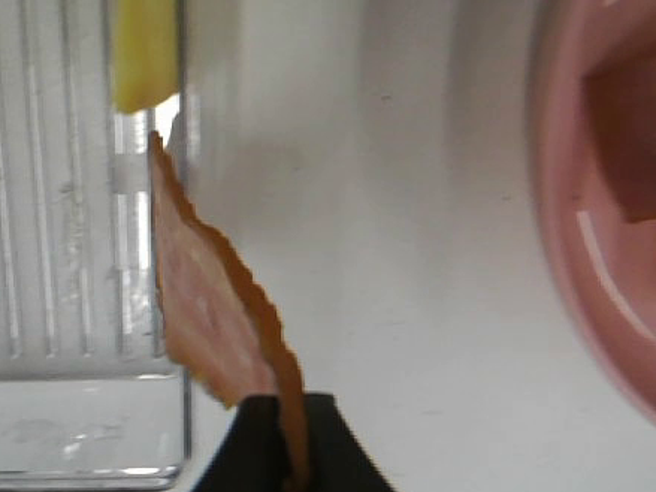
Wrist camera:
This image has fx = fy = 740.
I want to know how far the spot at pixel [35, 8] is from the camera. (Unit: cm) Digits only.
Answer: 20.0
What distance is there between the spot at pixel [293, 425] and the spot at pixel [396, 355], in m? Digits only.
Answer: 0.135
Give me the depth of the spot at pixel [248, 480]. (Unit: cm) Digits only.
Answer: 8.9
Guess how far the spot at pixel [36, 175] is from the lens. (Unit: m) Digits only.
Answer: 0.212
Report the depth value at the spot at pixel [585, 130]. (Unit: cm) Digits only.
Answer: 20.3
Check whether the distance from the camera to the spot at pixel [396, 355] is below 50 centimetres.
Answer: Yes.
